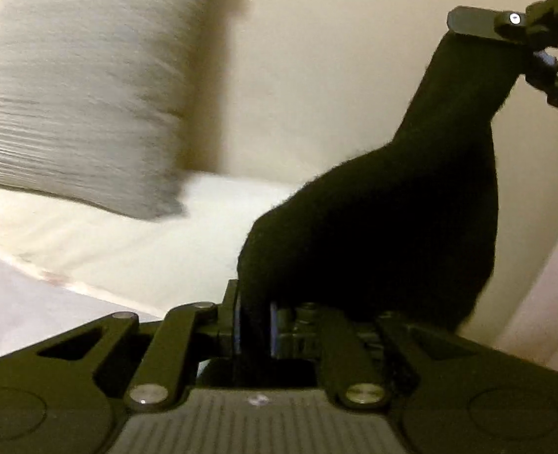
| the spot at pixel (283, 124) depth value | 57.5 cm |
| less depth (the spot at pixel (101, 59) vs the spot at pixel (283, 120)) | The spot at pixel (101, 59) |
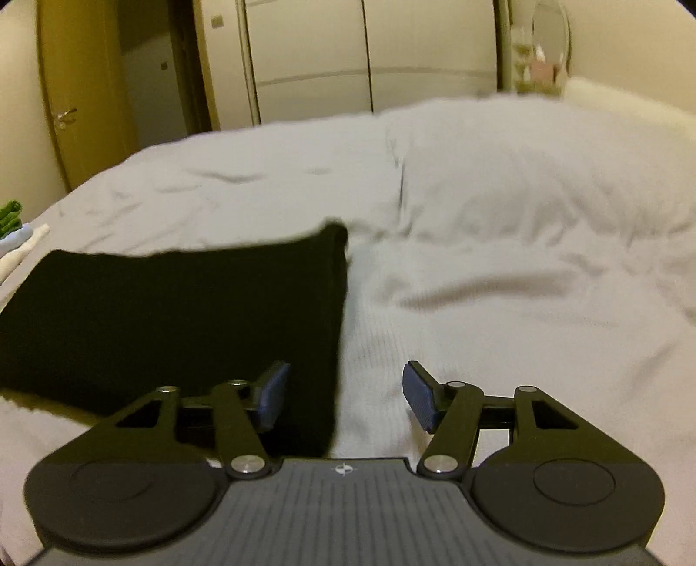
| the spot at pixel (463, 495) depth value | 4.7 cm |
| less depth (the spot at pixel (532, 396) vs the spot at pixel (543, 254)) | The spot at pixel (532, 396) |
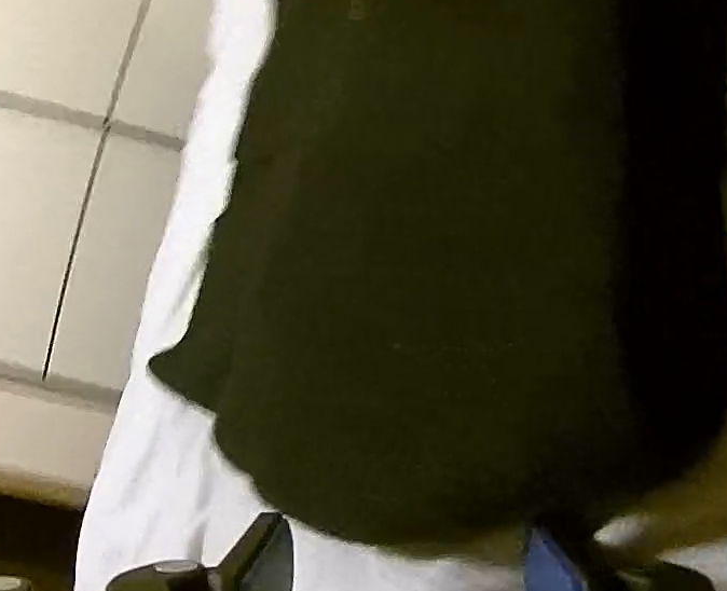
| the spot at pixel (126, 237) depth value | 230.8 cm |
